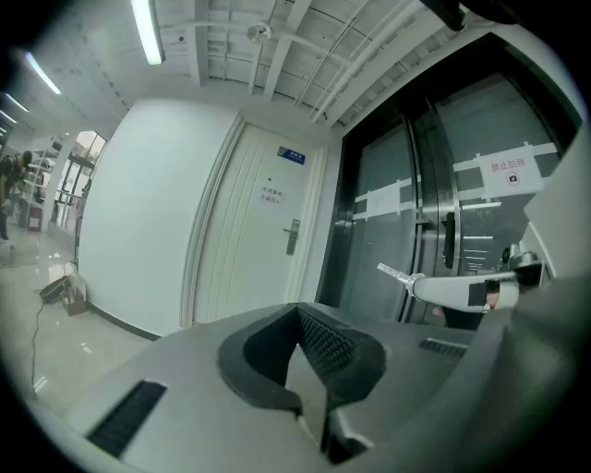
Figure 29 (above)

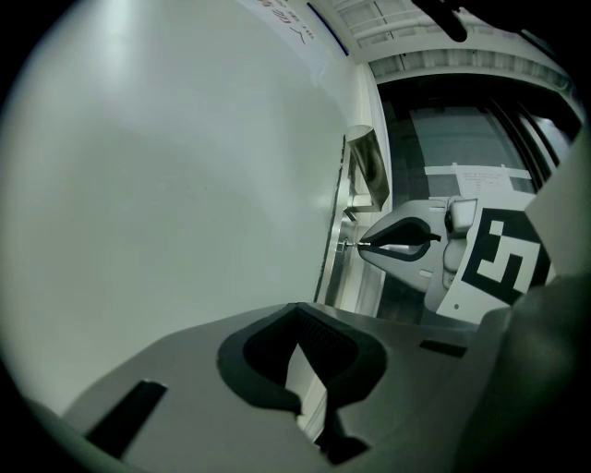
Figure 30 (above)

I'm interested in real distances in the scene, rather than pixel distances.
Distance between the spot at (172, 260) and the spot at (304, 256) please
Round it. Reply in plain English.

The direct distance between the spot at (172, 260) and the spot at (304, 256) works out to 0.1 metres.

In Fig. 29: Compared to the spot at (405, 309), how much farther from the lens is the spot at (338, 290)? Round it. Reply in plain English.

The spot at (338, 290) is farther from the camera than the spot at (405, 309) by 0.7 metres.

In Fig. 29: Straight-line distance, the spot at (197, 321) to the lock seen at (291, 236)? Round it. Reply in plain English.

Going straight from the spot at (197, 321) to the lock seen at (291, 236) covers 1.2 metres.

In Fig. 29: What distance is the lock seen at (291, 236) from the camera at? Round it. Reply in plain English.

Looking through the camera, the lock seen at (291, 236) is about 1.3 metres away.

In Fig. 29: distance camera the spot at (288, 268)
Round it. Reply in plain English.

The z-distance from the camera to the spot at (288, 268) is 1.3 metres.

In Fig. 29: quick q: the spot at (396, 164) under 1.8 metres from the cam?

yes

